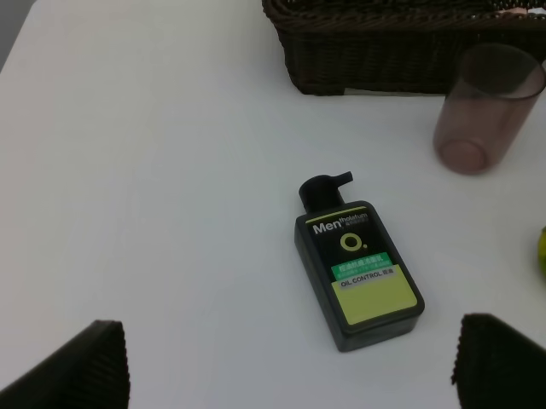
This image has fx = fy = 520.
From the viewpoint of this photo, the point at (124, 391) is 121 millimeters away.
The point at (496, 389) lies at a distance from the point at (306, 296) of about 307 millimeters.
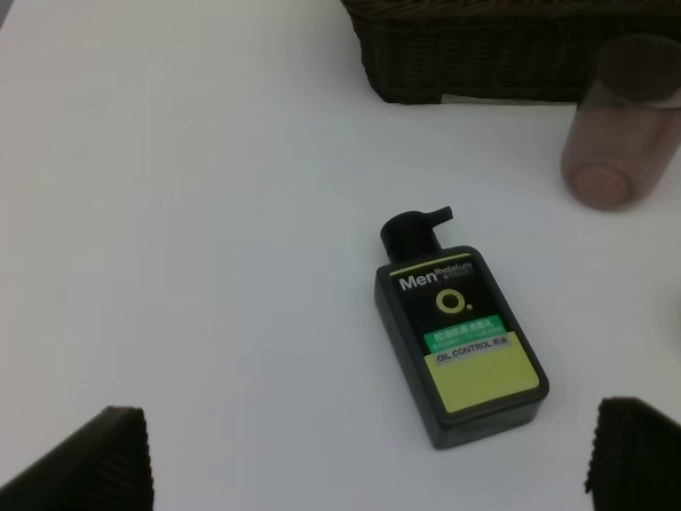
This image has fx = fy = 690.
From the viewpoint of this photo, the point at (477, 352) is 373 millimeters away.
The point at (362, 342) lies at a distance from the point at (214, 54) of about 301 millimeters.
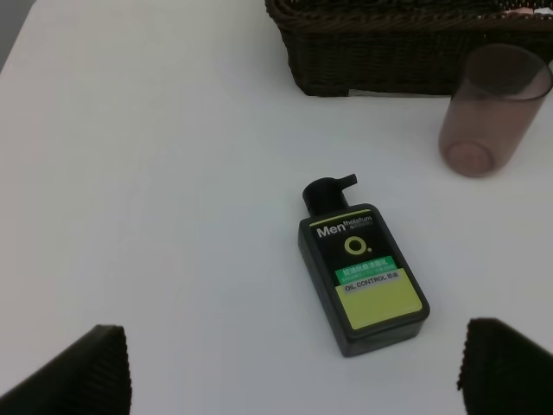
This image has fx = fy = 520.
From the viewpoint of this photo, the point at (529, 76) is 417 millimeters away.
The point at (220, 393) lies at a distance from the point at (529, 76) of about 336 millimeters.
